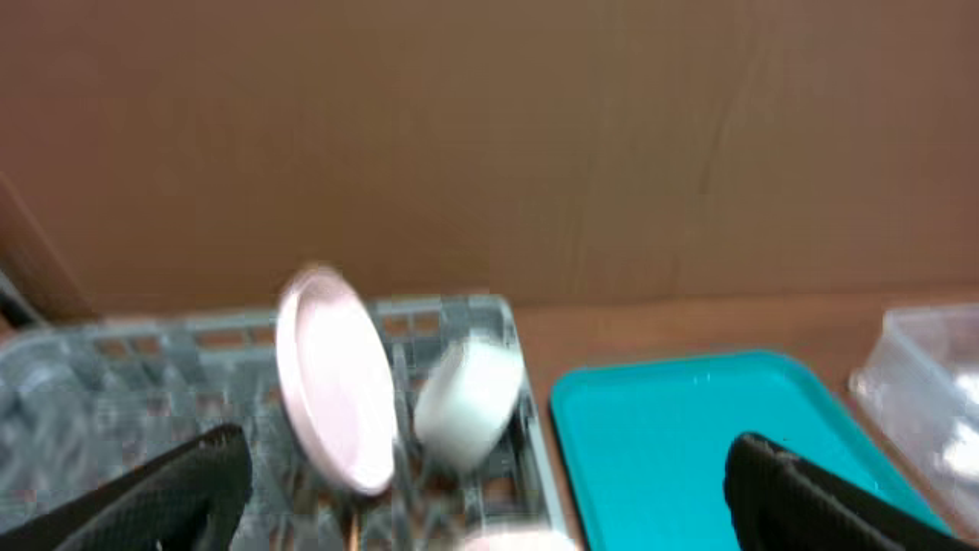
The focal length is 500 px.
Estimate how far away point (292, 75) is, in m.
0.463
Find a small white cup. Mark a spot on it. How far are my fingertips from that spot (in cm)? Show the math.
Where the fingertips would meet: at (487, 453), depth ≈ 9.5 cm
Small white cup: at (470, 391), depth ≈ 39.0 cm
Forward = object depth - fingertip depth = 39.0 - 9.5 = 29.5 cm
Right of the fingertips ≈ -1.6 cm
Down from the fingertips ≈ 5.5 cm
Total distance = √(forward² + right² + down²) = √(29.5² + (-1.6)² + 5.5²) = 30.1 cm
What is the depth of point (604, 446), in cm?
49.8
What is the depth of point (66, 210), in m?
0.523
